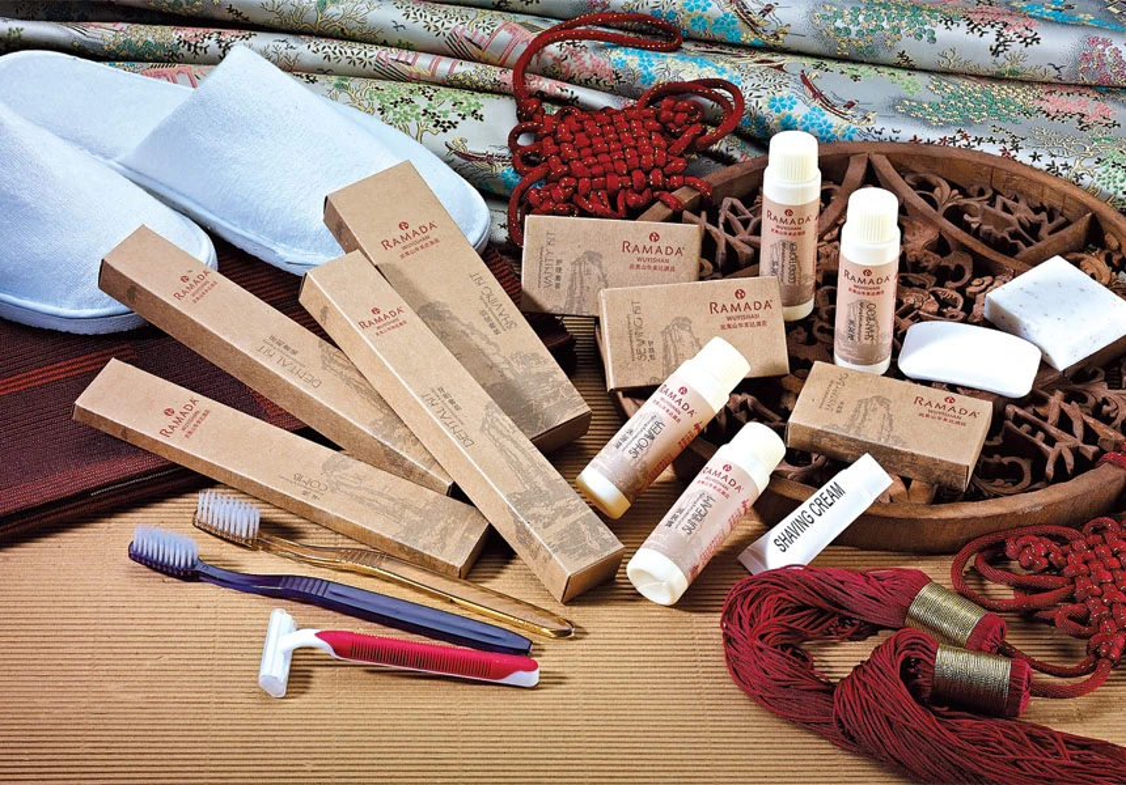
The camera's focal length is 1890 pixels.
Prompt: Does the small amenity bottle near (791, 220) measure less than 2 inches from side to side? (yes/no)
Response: yes

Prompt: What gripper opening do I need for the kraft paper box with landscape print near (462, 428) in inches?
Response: about 1.4 inches

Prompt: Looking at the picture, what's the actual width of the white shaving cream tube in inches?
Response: about 0.8 inches

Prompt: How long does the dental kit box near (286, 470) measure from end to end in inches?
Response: about 7.3 inches

